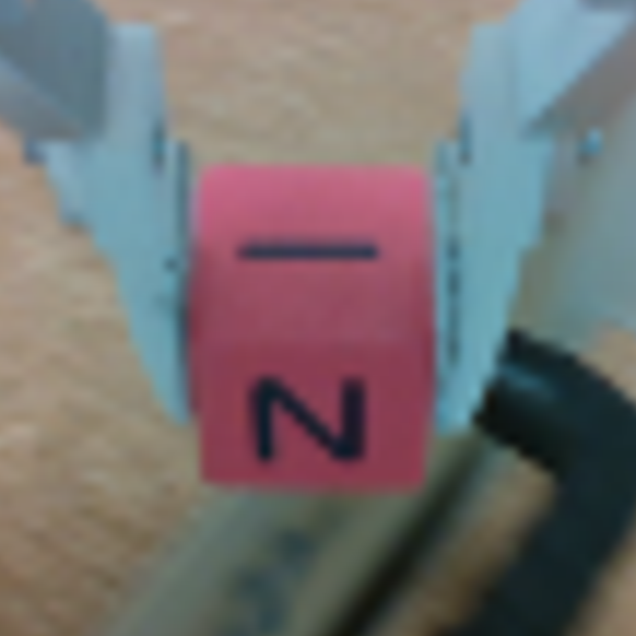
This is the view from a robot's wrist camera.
<question>Along the viewing direction, how far away is the point at (170, 594)?</question>
<answer>254 millimeters</answer>
<question>What's the depth of the point at (76, 359) in this frame?</question>
<answer>250 millimeters</answer>
<question>Okay, the point at (323, 41) versus the point at (312, 512): which one's closer to the camera?</question>
<answer>the point at (323, 41)</answer>
<question>Estimate how far from the lens the point at (53, 406) is.</question>
<answer>243 millimeters</answer>
<question>How far away from the viewer does the point at (288, 100) sit?</question>
<answer>285 millimeters</answer>
<question>The point at (606, 371) closer than 300 millimeters to the lens?</question>
<answer>no</answer>
<question>Distance of the point at (312, 512) relative to the point at (76, 359)?</question>
<answer>116 millimeters</answer>
